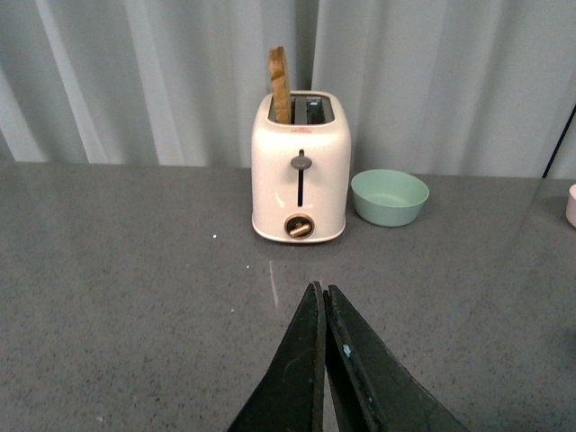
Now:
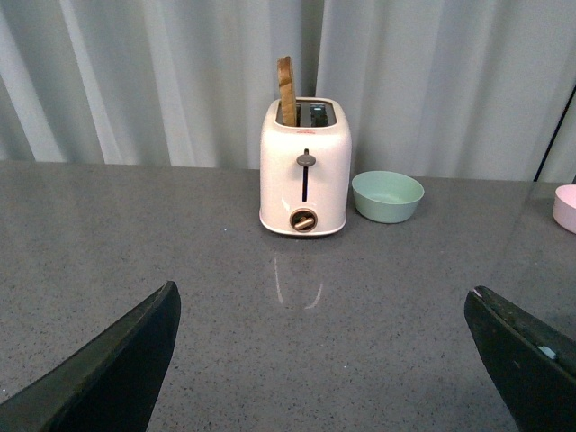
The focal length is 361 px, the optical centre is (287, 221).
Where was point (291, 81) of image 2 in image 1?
[284, 74]
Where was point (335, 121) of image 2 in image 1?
[332, 118]
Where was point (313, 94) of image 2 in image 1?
[309, 87]
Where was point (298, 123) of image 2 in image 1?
[292, 120]
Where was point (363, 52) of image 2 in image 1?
[362, 41]
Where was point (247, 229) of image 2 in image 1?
[238, 235]
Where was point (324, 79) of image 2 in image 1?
[320, 71]
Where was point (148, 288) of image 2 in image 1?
[129, 304]
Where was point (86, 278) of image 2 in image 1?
[62, 294]
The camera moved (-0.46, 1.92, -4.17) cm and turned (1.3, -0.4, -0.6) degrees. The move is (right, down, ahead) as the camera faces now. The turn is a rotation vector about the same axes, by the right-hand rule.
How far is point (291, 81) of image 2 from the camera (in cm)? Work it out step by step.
Match in image 1: (284, 74)
Lens distortion: small
With the camera's turn undone = (284, 74) rotated by (-1.3, 0.4, 0.6) degrees = (288, 83)
Parallax in x = 288 - 291 = -3 px, too small to triangulate
Depth ≈ 50.6 cm
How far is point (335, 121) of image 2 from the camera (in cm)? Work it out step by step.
Match in image 1: (332, 118)
Lens distortion: small
With the camera's turn undone = (332, 118) rotated by (-1.3, 0.4, 0.6) degrees = (335, 127)
Parallax in y = 127 - 121 = 6 px, too small to triangulate
Depth ≈ 52.7 cm
